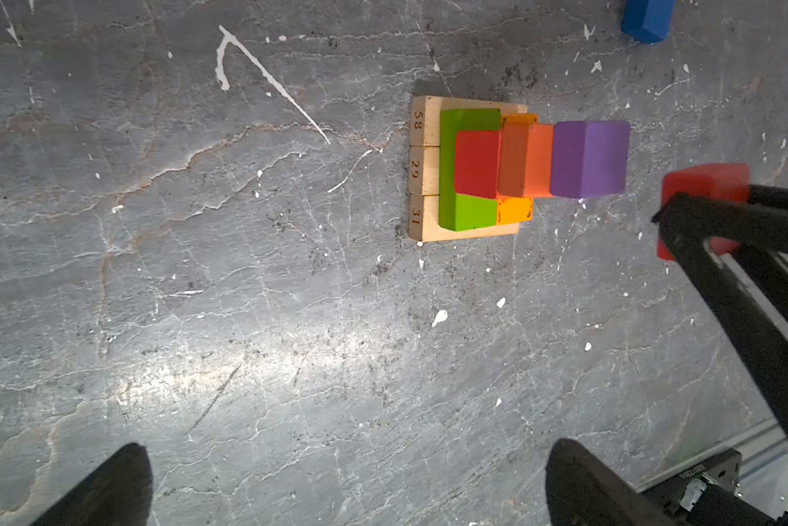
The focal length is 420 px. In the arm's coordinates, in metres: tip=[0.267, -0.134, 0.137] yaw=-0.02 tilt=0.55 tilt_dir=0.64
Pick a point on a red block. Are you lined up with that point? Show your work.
Red block: at (477, 145)
Going straight down, the gripper lands at: (235, 305)
Offset right in the image ≈ 0.107 m
Offset up in the image ≈ 0.073 m
Image right, in the arm's axes = (cos(yaw), sin(yaw)) = (cos(-0.02), sin(-0.02)) = (1.000, -0.020)
Image up, in the arm's axes = (-sin(yaw), cos(yaw)) = (0.020, 1.000)
Move = offset right × image right + offset up × image up = 0.107 × (1.000, -0.020) + 0.073 × (0.020, 1.000) = (0.108, 0.071) m
Goal = tip + move = (0.267, -0.134) + (0.108, 0.071) = (0.375, -0.063) m
Length of the move = √(0.108² + 0.071²) = 0.129 m
Lined up (within 0.02 m)? 0.129 ≥ 0.02, so no
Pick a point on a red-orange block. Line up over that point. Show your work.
Red-orange block: at (527, 140)
Going straight down, the gripper lands at: (235, 305)
Offset right in the image ≈ 0.107 m
Offset up in the image ≈ 0.074 m
Image right, in the arm's axes = (cos(yaw), sin(yaw)) = (cos(-0.02), sin(-0.02)) = (1.000, -0.020)
Image up, in the arm's axes = (-sin(yaw), cos(yaw)) = (0.020, 1.000)
Move = offset right × image right + offset up × image up = 0.107 × (1.000, -0.020) + 0.074 × (0.020, 1.000) = (0.108, 0.072) m
Goal = tip + move = (0.267, -0.134) + (0.108, 0.072) = (0.375, -0.062) m
Length of the move = √(0.108² + 0.072²) = 0.130 m
Lined up already (within 0.02 m)? 0.130 ≥ 0.02, so no
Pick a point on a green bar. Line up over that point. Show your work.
Green bar: at (465, 212)
Going straight down, the gripper lands at: (235, 305)
Offset right in the image ≈ 0.116 m
Offset up in the image ≈ 0.040 m
Image right, in the arm's axes = (cos(yaw), sin(yaw)) = (cos(-0.02), sin(-0.02)) = (1.000, -0.020)
Image up, in the arm's axes = (-sin(yaw), cos(yaw)) = (0.020, 1.000)
Move = offset right × image right + offset up × image up = 0.116 × (1.000, -0.020) + 0.040 × (0.020, 1.000) = (0.117, 0.038) m
Goal = tip + move = (0.267, -0.134) + (0.117, 0.038) = (0.384, -0.096) m
Length of the move = √(0.117² + 0.038²) = 0.123 m
Lined up already (within 0.02 m)? 0.123 ≥ 0.02, so no
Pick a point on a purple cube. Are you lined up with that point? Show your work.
Purple cube: at (589, 158)
Going straight down, the gripper lands at: (235, 305)
Offset right in the image ≈ 0.126 m
Offset up in the image ≈ 0.067 m
Image right, in the arm's axes = (cos(yaw), sin(yaw)) = (cos(-0.02), sin(-0.02)) = (1.000, -0.020)
Image up, in the arm's axes = (-sin(yaw), cos(yaw)) = (0.020, 1.000)
Move = offset right × image right + offset up × image up = 0.126 × (1.000, -0.020) + 0.067 × (0.020, 1.000) = (0.127, 0.064) m
Goal = tip + move = (0.267, -0.134) + (0.127, 0.064) = (0.394, -0.070) m
Length of the move = √(0.127² + 0.064²) = 0.142 m
Lined up (within 0.02 m)? 0.142 ≥ 0.02, so no
